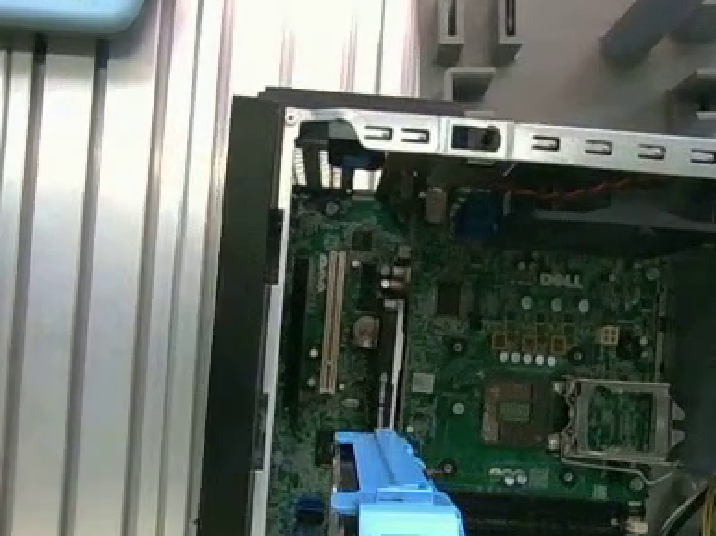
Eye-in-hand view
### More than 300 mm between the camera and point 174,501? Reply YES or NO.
YES

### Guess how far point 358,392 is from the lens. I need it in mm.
444 mm from the camera.

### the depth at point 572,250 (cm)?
43.1 cm.

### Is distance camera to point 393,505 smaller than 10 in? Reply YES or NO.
YES

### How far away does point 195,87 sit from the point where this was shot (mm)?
Close to 484 mm.

